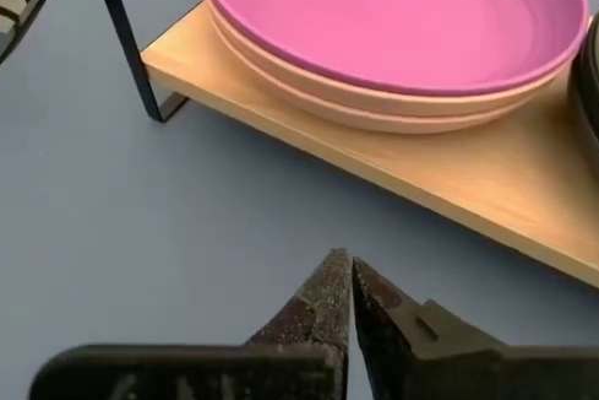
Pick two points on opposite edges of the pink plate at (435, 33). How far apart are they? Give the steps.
Physical size ≈ 14.9 cm
Edges: (243, 33), (584, 33)
Apparent size = 584 - 243 = 341 px
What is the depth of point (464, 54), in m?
0.197
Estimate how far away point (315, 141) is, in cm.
19.2
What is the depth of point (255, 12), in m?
0.193
